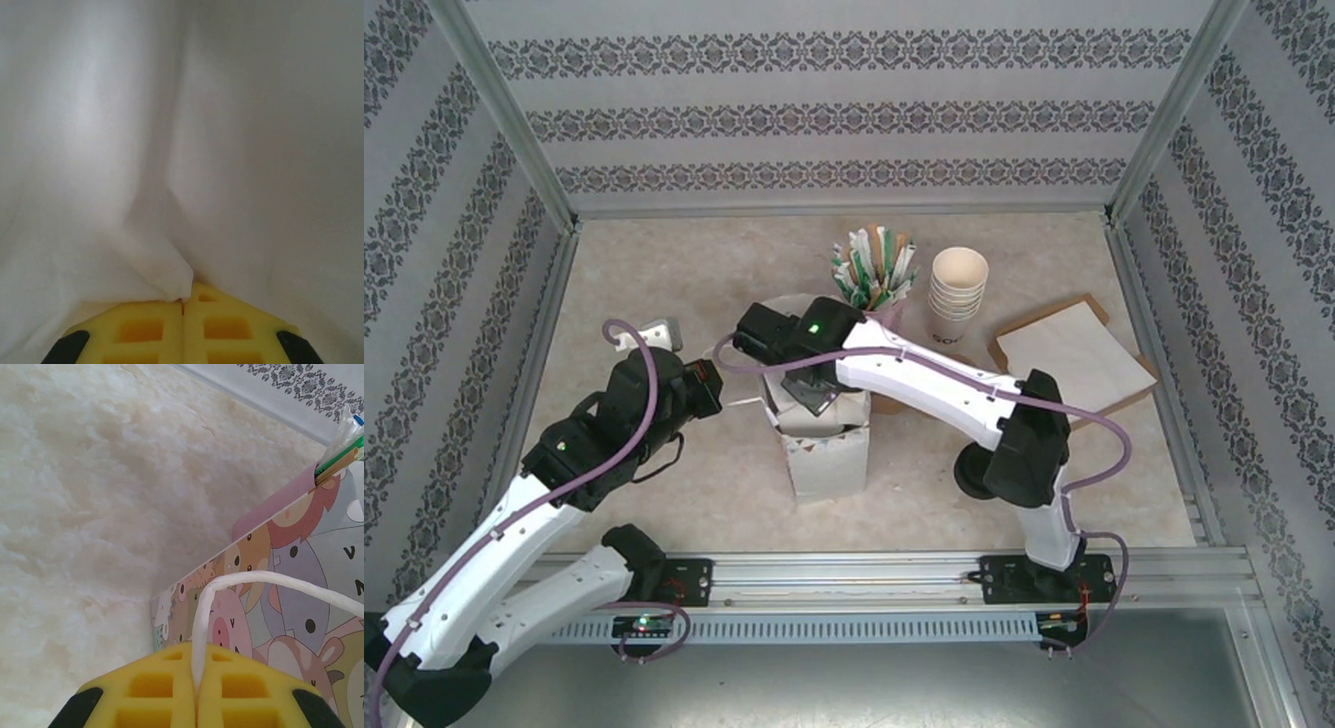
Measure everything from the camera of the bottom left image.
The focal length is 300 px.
The desk near (49, 515) sits 33.8cm from the camera.
The point at (158, 442) sits 44.9cm from the camera.
The point at (31, 715) sits 26.3cm from the camera.
The point at (180, 520) sits 41.3cm from the camera.
